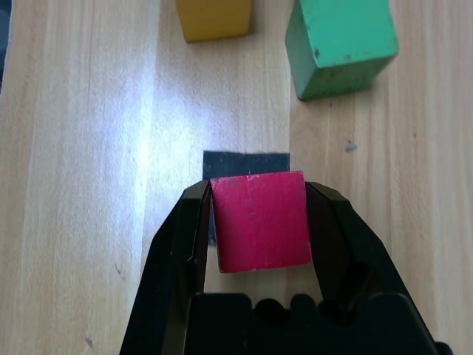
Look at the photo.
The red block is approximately 3.7 centimeters in width.
